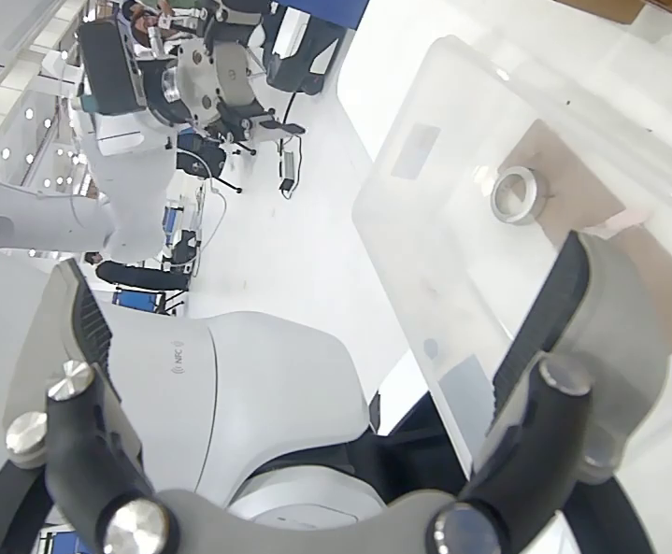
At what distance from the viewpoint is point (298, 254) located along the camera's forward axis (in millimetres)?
2401

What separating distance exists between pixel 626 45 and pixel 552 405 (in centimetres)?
35.9

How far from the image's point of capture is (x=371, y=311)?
1.769 m

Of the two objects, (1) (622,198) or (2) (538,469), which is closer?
(2) (538,469)

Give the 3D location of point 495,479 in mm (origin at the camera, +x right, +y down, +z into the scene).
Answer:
(25, 30, 72)

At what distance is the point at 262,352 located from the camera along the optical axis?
0.512 meters

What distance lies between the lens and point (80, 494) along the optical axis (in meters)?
0.067

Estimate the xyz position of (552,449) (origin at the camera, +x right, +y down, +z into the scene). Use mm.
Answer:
(34, 26, 74)

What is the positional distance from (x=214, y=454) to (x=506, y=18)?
20.33 inches

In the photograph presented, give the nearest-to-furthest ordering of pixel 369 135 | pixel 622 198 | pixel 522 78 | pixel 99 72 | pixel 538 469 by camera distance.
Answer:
pixel 538 469 < pixel 99 72 < pixel 622 198 < pixel 522 78 < pixel 369 135

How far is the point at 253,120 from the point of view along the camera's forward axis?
14.59 inches

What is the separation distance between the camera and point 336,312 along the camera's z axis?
198.0cm

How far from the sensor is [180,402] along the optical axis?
44.4cm

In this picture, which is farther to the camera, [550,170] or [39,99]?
[39,99]

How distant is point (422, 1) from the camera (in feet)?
1.791

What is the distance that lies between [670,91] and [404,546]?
35.4 centimetres

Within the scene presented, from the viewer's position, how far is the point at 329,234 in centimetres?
214.1

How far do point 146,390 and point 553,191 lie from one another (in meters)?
0.405

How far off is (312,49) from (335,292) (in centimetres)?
141.4

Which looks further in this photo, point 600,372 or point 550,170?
point 550,170

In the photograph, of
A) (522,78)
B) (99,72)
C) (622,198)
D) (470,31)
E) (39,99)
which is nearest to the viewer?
(99,72)

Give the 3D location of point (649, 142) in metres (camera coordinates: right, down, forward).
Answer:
(0.214, -0.092, 0.306)
